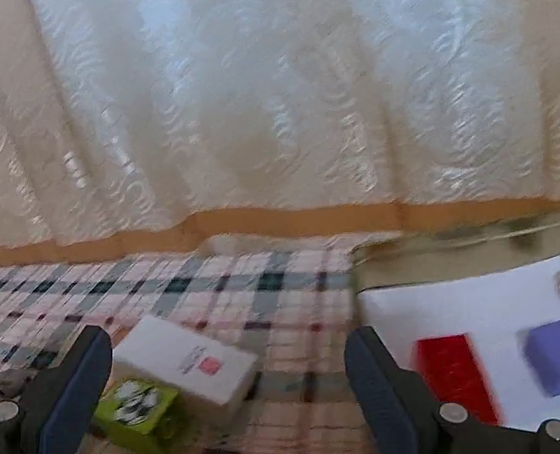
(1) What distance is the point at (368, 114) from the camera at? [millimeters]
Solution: 303 mm from the camera.
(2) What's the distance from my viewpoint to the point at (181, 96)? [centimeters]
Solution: The depth is 34.0 cm.
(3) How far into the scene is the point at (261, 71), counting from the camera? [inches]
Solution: The camera is 11.8 in from the point at (261, 71).
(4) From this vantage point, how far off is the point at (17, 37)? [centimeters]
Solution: 28.0 cm from the camera.
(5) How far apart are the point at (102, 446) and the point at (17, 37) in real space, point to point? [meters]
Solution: I'd say 0.357 m.
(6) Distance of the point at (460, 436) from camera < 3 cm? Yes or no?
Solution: No
